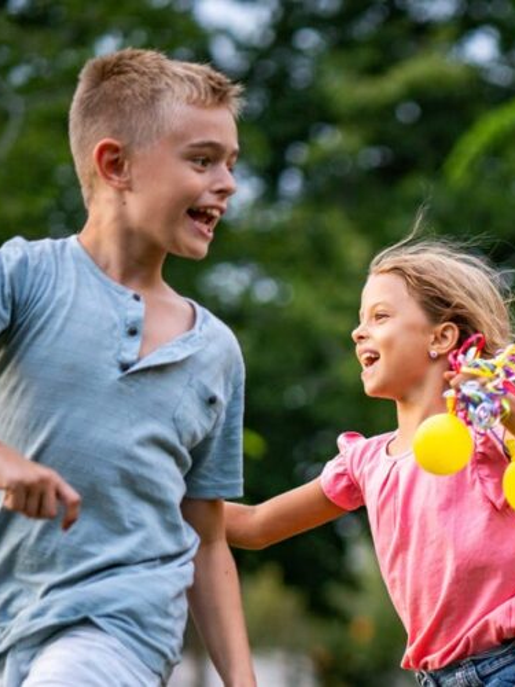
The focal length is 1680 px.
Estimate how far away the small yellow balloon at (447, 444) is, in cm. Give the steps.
Endpoints: (443, 412), (443, 476)
Real size ≈ 12.7 cm
Size in pixels = 476 − 412 = 64 px
Depth = focal length × real size / size in pixels = 1680 × 12.7 / 64 = 333.4 cm
